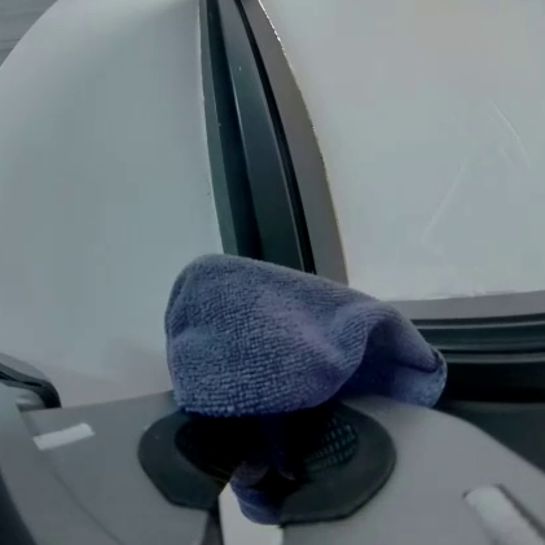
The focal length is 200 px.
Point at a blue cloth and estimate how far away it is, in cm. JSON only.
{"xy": [262, 338], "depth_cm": 6.4}
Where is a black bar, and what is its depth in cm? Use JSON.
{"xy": [307, 162], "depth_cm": 17.3}
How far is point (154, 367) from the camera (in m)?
0.163
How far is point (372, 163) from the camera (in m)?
0.160
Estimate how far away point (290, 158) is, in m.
0.154
